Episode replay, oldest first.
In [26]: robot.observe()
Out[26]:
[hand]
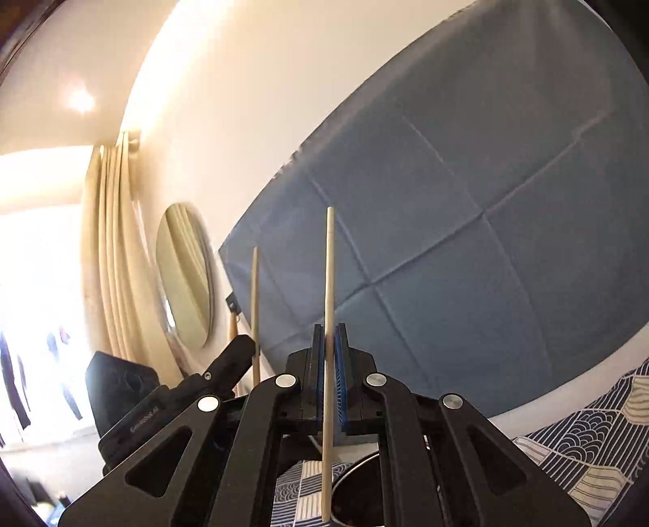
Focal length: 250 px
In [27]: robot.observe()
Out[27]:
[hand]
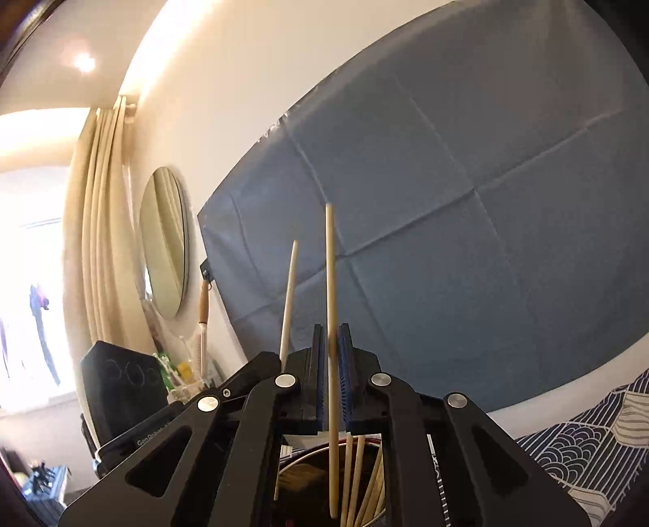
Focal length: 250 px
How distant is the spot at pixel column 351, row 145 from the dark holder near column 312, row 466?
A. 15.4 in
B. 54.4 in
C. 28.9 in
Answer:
A
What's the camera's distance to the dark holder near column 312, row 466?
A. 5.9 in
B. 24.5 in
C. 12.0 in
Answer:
A
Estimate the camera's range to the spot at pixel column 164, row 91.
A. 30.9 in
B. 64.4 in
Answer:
A
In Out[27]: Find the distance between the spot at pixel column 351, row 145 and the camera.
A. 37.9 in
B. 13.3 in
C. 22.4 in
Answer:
B
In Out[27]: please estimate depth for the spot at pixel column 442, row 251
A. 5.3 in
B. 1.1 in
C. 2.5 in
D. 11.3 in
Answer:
D
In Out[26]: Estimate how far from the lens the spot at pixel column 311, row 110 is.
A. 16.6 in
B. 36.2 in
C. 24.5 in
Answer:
A
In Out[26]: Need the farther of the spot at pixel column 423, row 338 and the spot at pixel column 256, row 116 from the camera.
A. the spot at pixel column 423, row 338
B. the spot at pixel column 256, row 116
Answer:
B
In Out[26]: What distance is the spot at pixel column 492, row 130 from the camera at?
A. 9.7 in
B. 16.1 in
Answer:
A
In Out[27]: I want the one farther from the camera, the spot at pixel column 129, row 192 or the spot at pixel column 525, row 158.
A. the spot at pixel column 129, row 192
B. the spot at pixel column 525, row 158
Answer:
A
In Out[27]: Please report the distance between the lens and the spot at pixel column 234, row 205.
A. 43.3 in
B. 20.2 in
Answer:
B
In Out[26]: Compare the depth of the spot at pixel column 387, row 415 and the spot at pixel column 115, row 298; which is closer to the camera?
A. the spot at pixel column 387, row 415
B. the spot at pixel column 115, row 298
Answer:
A
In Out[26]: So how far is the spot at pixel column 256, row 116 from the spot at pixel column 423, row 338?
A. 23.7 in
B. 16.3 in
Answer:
A
